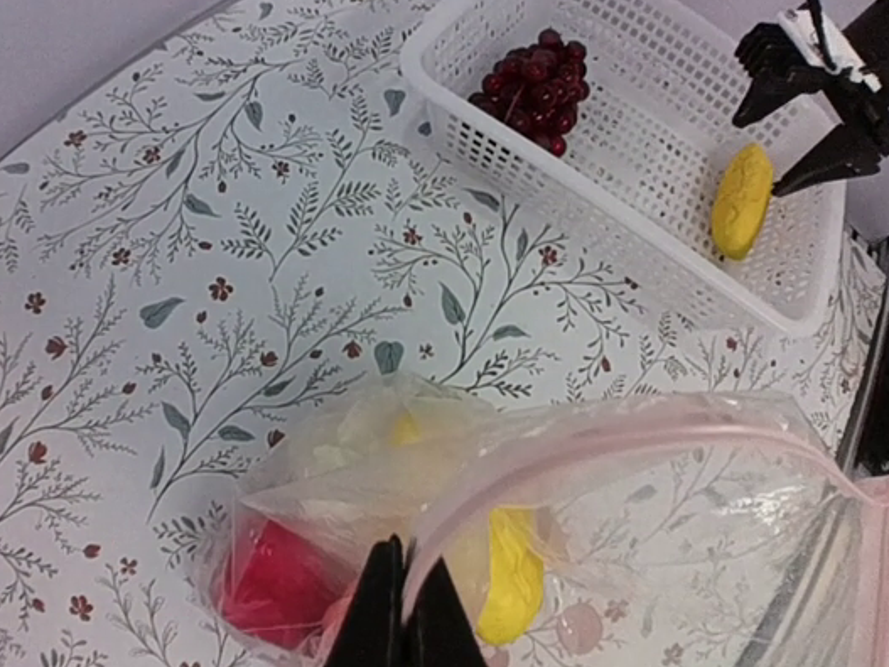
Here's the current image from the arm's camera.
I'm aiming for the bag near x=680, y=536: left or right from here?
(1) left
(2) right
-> 2
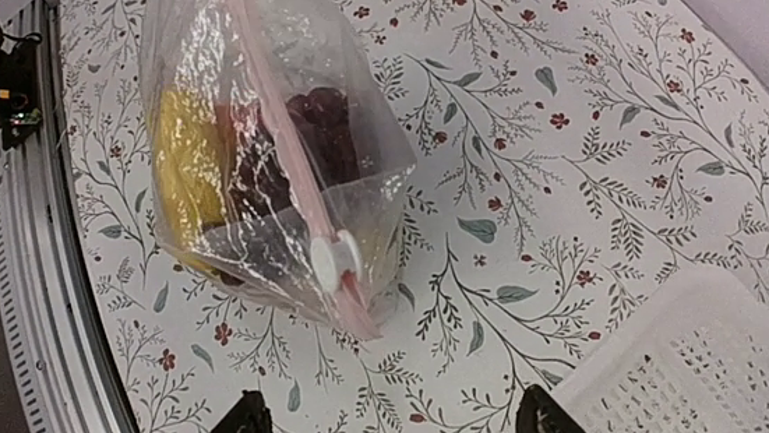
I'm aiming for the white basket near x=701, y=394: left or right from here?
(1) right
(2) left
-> 1
